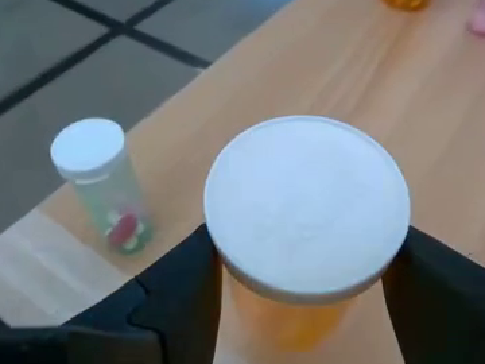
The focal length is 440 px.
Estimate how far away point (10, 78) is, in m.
1.766
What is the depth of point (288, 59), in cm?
28.8
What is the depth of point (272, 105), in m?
0.260
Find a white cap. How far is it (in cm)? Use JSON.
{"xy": [305, 198], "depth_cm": 9.3}
